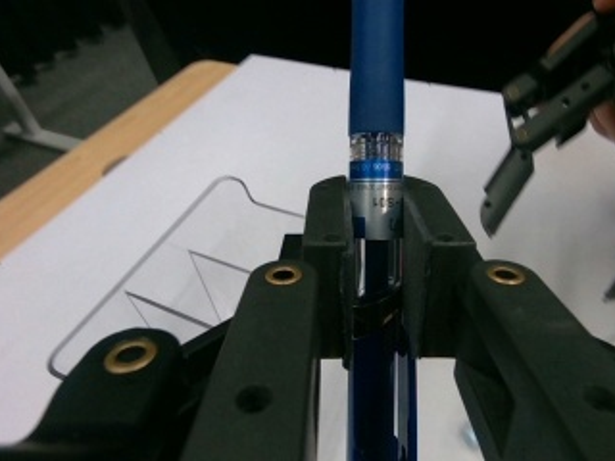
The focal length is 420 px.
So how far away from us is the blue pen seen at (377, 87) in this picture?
86 mm.
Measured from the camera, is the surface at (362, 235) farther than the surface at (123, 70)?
Nope.
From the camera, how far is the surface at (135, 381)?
50 mm.
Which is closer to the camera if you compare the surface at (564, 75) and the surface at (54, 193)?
The surface at (564, 75).
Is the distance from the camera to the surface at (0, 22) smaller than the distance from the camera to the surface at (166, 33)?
Nope.
